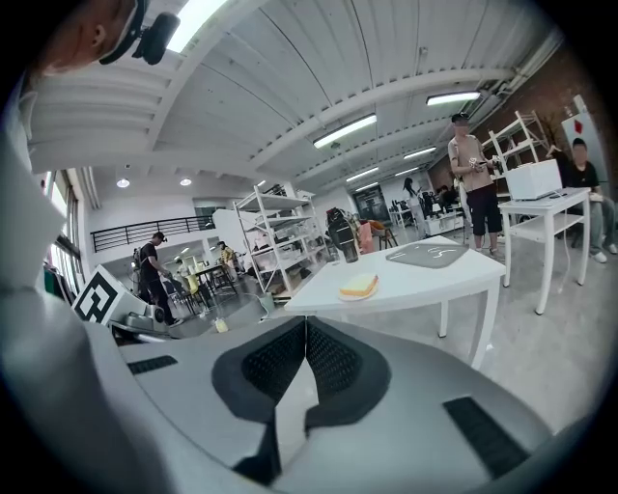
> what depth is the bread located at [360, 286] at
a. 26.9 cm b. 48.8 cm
b
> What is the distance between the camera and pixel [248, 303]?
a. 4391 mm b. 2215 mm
b
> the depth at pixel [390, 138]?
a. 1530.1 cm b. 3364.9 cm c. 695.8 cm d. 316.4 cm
d
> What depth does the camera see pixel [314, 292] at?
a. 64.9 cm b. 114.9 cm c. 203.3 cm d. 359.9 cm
a
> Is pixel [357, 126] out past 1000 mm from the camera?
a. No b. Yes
b
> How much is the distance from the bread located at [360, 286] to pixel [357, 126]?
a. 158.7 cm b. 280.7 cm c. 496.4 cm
b
